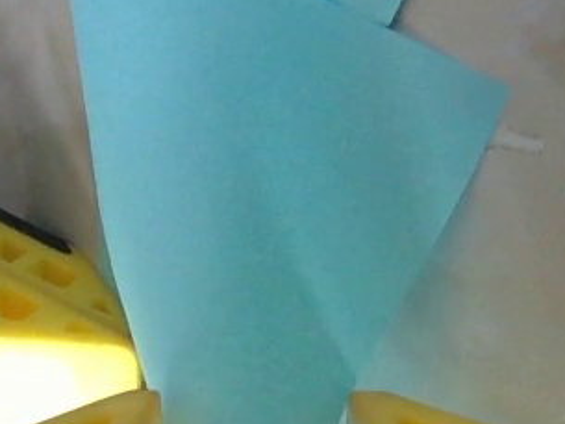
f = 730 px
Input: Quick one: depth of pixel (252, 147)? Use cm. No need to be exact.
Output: 11 centimetres.
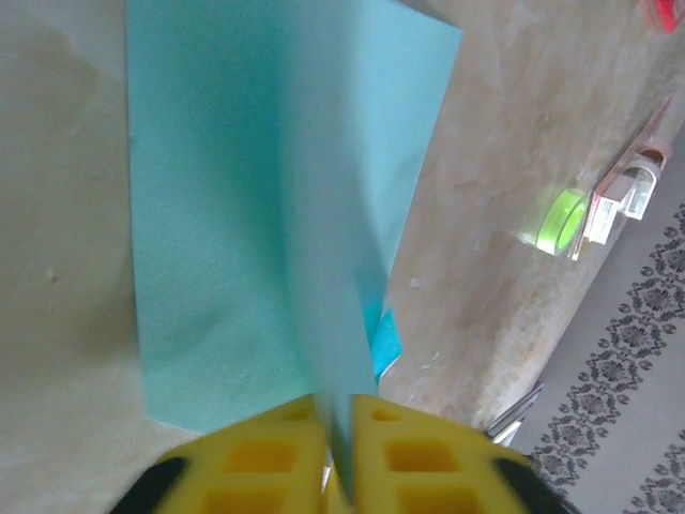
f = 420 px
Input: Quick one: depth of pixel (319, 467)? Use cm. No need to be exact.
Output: 6 centimetres.
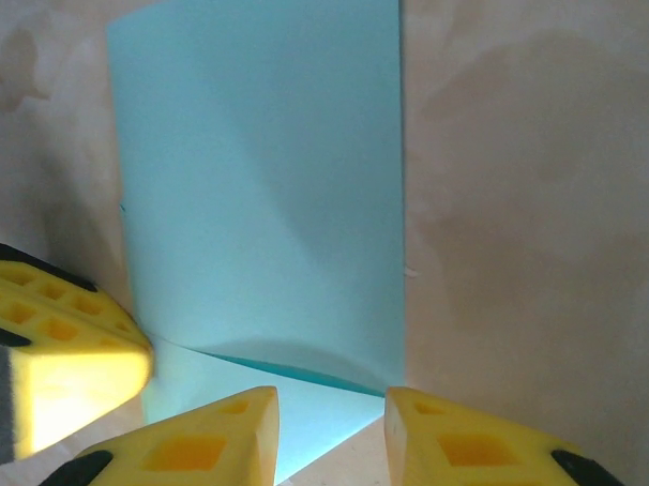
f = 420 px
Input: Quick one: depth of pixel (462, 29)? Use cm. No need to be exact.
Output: 8 centimetres.
